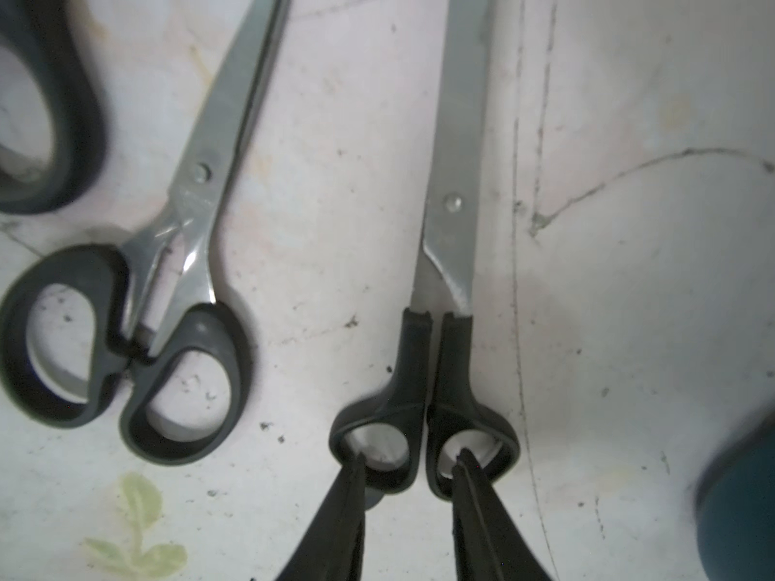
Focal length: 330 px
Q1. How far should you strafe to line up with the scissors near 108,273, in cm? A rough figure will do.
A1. left by 7

